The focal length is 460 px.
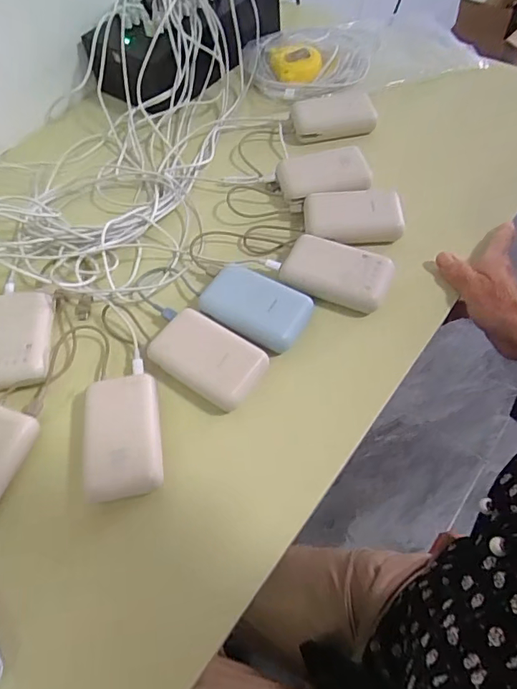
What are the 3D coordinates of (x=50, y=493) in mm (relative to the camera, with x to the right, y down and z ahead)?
(-175, 125, 384)

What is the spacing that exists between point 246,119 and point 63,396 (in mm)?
432

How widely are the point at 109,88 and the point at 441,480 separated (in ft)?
3.473

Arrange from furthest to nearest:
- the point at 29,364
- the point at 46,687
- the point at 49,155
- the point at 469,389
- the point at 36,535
the point at 469,389 > the point at 49,155 > the point at 29,364 > the point at 36,535 > the point at 46,687

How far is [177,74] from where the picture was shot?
1.965ft

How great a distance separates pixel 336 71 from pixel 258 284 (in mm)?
388

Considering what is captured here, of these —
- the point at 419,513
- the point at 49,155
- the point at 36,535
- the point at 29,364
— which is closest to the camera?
the point at 36,535

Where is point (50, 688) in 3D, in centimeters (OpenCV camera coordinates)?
(-14.2, 23.5, 31.2)

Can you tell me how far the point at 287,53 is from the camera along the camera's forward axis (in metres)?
0.637

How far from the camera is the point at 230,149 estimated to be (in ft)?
1.948

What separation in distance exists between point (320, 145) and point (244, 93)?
0.487 feet

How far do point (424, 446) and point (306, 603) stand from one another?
708 mm

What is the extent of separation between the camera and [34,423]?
0.396 metres

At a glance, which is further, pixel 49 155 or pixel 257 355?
pixel 49 155

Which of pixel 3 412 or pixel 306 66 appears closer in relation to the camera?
pixel 3 412

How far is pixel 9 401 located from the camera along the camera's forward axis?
0.427 m

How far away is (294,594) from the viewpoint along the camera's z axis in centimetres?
56.7

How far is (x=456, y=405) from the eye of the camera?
3.951 feet

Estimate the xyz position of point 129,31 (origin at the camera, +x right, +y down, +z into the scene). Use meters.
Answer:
(-0.176, -0.428, 0.623)

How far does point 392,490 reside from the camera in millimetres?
1111

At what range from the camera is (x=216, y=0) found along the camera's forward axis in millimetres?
652

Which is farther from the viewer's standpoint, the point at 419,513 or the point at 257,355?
the point at 419,513

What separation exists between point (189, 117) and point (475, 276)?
1.435ft
